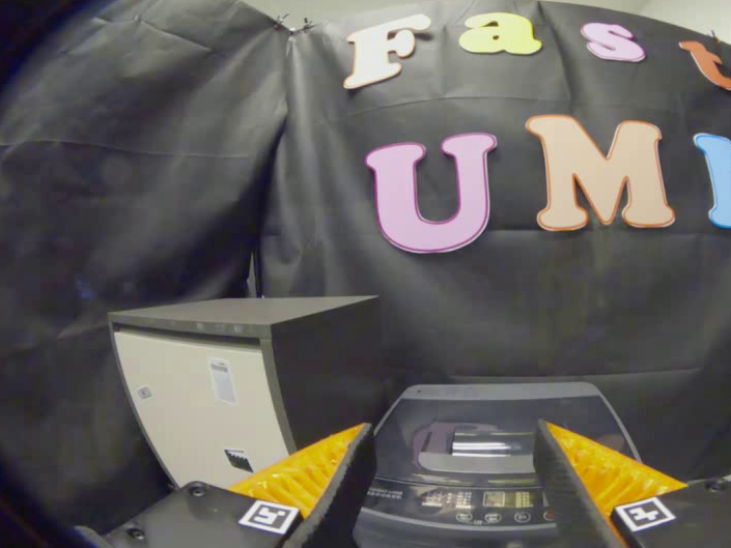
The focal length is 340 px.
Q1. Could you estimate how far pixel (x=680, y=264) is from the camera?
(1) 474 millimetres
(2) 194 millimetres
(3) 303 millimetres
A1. 1

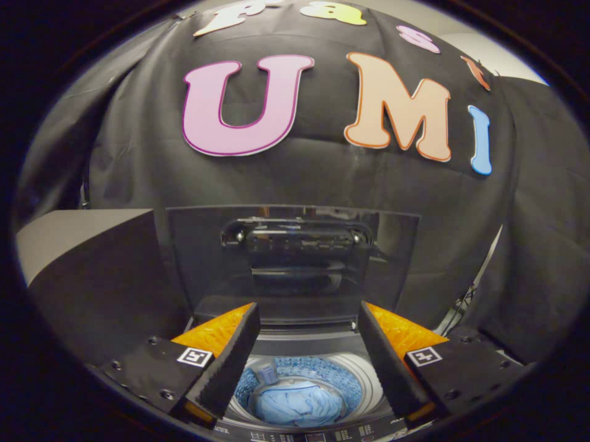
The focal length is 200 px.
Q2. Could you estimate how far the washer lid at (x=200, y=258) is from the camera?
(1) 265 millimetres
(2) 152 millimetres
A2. 1

